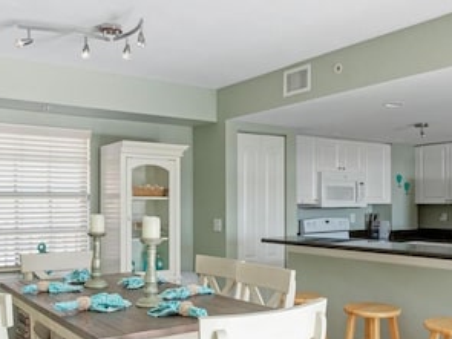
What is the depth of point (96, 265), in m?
2.715
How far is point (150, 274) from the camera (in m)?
2.377
